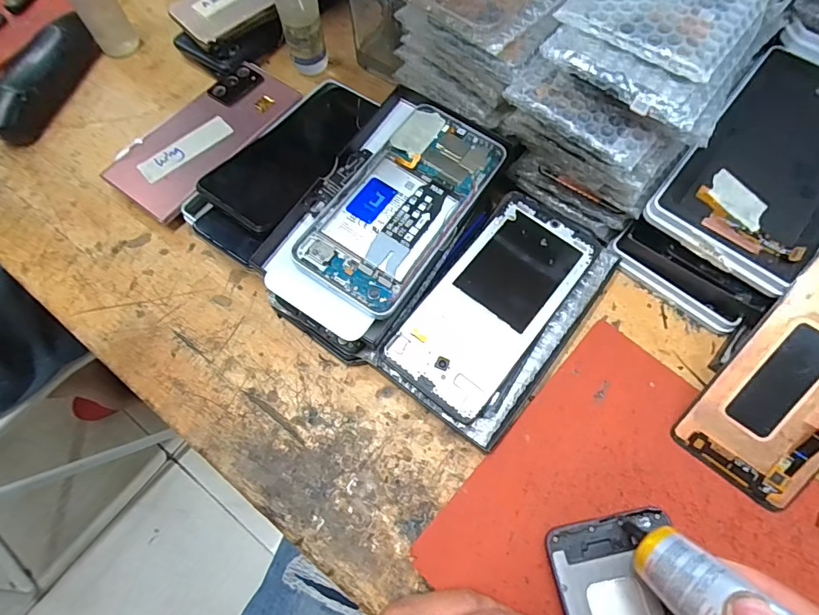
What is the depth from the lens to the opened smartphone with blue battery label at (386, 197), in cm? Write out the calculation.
Edges: (461, 121), (334, 290)
Real size across the view ≈ 14.0 cm
Size in the image = √((461 − 334)² + (290 − 121)²) = 211 px
Focal length ≈ 470 px
Distance from the camera = focal length × real size / size in the image = 470 × 14.0 / 211 = 31.2 cm
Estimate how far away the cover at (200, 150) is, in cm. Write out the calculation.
Edges: (130, 200), (265, 73)
Real size across the view ≈ 15.5 cm
Size in the image = √((265 − 130)² + (200 − 73)²) = 185 px
Distance from the camera = focal length × real size / size in the image = 470 × 15.5 / 185 = 39.4 cm
